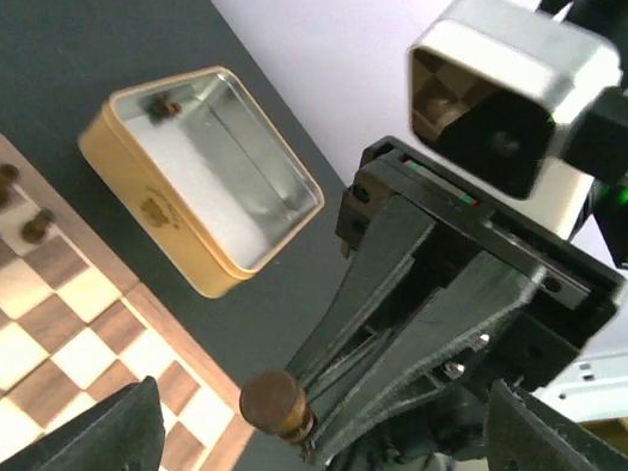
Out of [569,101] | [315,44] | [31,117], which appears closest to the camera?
[569,101]

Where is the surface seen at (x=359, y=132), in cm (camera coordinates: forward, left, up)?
(70.9, -6.9, 15.5)

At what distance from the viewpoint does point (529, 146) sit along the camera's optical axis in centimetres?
11.1

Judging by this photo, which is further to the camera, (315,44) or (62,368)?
(315,44)

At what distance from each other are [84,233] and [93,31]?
0.248 m

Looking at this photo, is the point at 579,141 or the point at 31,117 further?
the point at 31,117

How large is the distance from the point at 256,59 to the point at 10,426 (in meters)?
0.613

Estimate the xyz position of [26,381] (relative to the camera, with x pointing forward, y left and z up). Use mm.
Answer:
(264, 163, -83)

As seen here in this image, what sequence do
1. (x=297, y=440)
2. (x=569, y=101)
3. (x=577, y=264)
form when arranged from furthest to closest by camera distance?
(x=577, y=264) > (x=297, y=440) > (x=569, y=101)

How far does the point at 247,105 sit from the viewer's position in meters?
0.515

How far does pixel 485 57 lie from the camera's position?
0.105 m

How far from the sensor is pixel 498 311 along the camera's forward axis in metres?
0.133

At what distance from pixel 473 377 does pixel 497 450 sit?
0.094 m

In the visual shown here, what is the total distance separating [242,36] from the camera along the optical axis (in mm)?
724

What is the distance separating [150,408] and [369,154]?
0.120 meters

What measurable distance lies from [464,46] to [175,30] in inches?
21.33

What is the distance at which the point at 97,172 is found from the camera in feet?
1.290

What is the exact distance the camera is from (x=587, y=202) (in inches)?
7.87

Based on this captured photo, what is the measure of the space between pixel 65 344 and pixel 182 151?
0.801ft

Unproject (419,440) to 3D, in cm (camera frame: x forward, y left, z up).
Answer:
(44.6, -10.2, -20.0)

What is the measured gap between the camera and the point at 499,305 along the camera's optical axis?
0.439ft

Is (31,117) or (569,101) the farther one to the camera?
(31,117)

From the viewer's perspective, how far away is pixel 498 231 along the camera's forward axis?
15.7 centimetres
